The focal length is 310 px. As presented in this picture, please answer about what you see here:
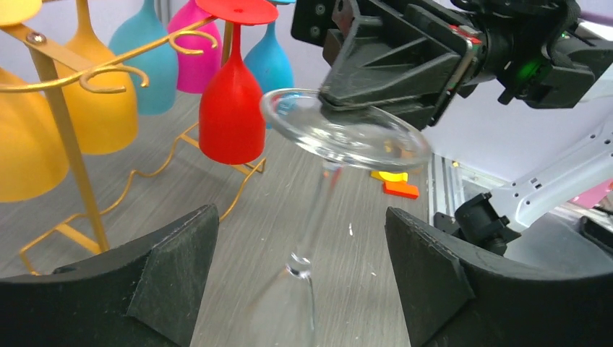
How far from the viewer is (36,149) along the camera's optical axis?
251 mm

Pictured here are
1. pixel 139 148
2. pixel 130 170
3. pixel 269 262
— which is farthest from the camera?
pixel 139 148

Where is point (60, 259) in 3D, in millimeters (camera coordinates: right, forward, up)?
(-330, 414, -115)

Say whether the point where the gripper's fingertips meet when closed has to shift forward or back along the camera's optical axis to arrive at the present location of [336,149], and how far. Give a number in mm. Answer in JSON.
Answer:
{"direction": "back", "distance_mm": 30}

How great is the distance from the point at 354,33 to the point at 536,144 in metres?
0.728

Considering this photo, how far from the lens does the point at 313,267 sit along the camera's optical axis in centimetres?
50.4

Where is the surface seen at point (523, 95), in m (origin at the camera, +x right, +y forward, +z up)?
(0.177, 0.252, 0.065)

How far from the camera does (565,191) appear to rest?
42.7cm

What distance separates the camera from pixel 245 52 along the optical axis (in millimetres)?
731

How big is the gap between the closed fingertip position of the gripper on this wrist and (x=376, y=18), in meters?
0.133

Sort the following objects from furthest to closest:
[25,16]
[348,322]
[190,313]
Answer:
[348,322] → [25,16] → [190,313]

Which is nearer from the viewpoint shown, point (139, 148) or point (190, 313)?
point (190, 313)

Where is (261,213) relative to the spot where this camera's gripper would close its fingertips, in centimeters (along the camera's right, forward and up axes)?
(-7.6, 40.1, -5.1)

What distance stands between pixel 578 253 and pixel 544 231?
0.254 ft

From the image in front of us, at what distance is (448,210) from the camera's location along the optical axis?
68.0 cm

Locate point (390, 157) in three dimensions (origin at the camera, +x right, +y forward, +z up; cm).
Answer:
(3.3, 12.4, 0.7)

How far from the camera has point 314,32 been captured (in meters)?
0.258

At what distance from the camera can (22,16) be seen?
0.624 ft

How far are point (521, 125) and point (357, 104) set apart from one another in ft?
2.332

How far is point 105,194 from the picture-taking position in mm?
496

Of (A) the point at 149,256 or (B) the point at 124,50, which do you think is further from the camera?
(B) the point at 124,50

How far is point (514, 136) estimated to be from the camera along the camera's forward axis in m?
0.711

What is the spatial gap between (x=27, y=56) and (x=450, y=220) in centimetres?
80.6

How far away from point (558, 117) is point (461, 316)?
2.535 ft

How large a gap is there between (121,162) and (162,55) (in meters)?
0.273

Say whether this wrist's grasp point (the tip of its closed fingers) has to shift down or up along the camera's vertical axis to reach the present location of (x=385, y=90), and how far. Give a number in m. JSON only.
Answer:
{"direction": "up", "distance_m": 0.059}

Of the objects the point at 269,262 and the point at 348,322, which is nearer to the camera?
the point at 348,322
